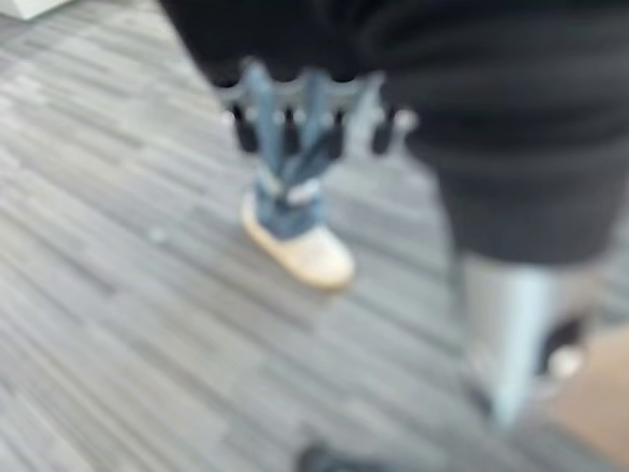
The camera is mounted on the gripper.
Operator: Work out how far the spot at pixel (594, 420) is from the spot at pixel (364, 70). I need it in millimeters.
Robot: 565 millimeters
Operator: What is the Euclidean distance between the spot at pixel (521, 354) and the spot at pixel (439, 161), in millimeters?
Robot: 69 millimeters
Operator: How far is the spot at pixel (594, 420) from where the picture was taken, in millimeters?
Robot: 419 millimeters
